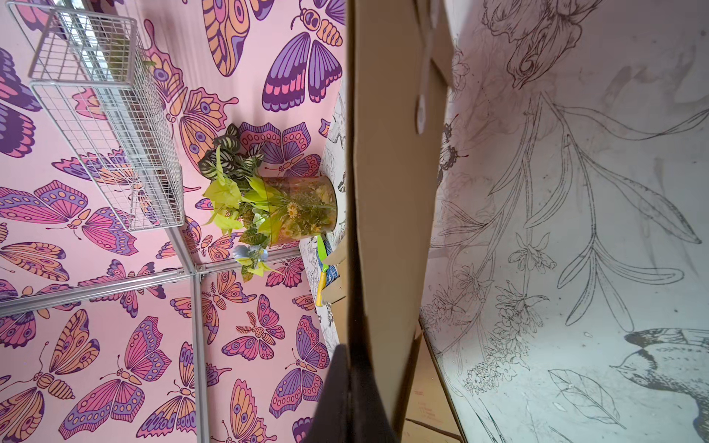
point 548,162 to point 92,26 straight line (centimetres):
56.2
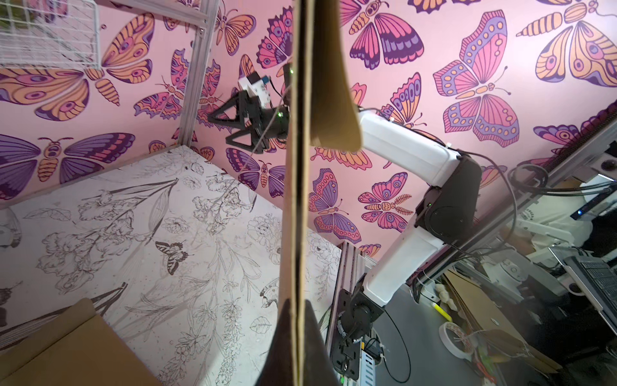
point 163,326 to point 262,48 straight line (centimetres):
69.6
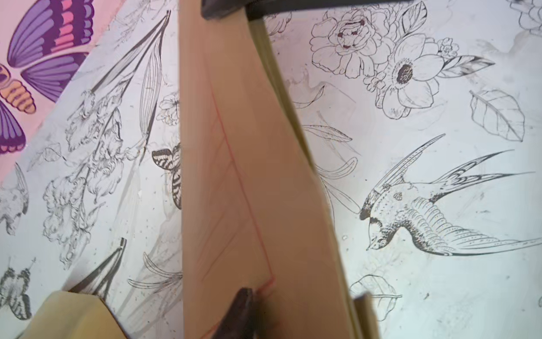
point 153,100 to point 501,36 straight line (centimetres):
42.8
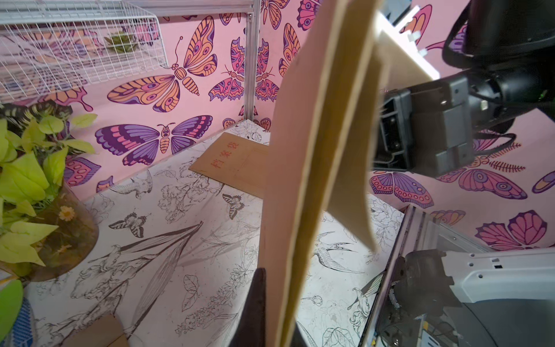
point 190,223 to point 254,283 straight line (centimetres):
49.6
